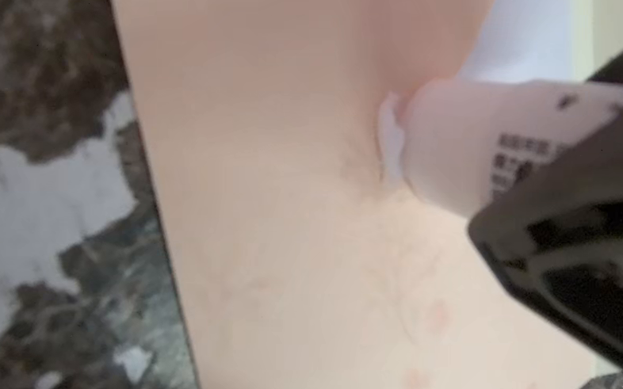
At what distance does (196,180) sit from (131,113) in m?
0.012

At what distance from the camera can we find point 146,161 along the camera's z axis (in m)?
0.073

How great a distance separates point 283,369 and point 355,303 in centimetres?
1.7

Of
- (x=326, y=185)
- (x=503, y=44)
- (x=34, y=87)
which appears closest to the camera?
(x=34, y=87)

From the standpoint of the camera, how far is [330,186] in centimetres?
9.1

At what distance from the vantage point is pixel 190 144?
76 mm

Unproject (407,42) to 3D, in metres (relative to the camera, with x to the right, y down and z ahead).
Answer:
(0.017, -0.025, 0.096)

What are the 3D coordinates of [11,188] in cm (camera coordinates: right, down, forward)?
(-3.6, -0.1, 6.4)

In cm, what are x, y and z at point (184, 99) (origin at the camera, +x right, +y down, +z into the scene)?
(-1.8, -1.2, 7.5)

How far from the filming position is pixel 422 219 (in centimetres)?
10.4

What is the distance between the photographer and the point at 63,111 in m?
0.067

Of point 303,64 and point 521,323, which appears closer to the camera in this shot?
point 303,64

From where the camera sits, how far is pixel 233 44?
0.254 feet

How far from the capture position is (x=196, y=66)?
0.075m

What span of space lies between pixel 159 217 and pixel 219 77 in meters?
0.021

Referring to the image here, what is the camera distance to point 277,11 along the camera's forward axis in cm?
8.1

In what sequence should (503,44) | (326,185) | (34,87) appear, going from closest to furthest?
(34,87) < (326,185) < (503,44)

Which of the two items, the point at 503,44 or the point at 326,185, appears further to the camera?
the point at 503,44

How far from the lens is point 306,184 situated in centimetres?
8.8

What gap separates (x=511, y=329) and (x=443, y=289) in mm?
29

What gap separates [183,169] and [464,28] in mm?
61

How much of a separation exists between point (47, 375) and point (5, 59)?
37mm
